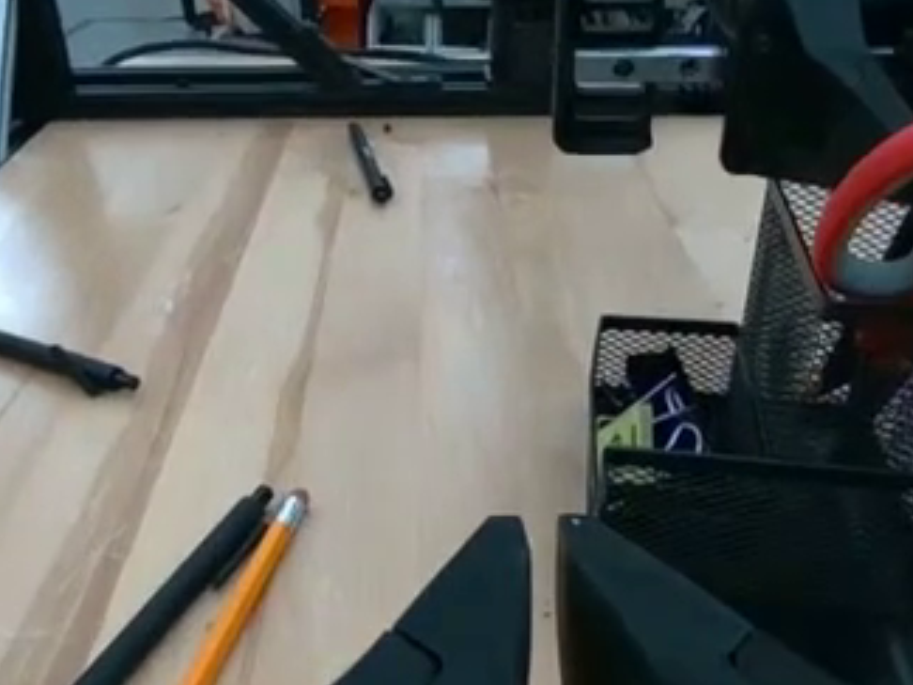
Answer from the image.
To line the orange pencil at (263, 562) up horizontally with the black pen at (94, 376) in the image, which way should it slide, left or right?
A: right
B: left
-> B
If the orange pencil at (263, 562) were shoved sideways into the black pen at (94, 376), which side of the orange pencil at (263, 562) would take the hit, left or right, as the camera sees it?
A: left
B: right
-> A
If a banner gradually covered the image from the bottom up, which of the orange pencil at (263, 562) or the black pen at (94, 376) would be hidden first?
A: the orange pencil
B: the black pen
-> A
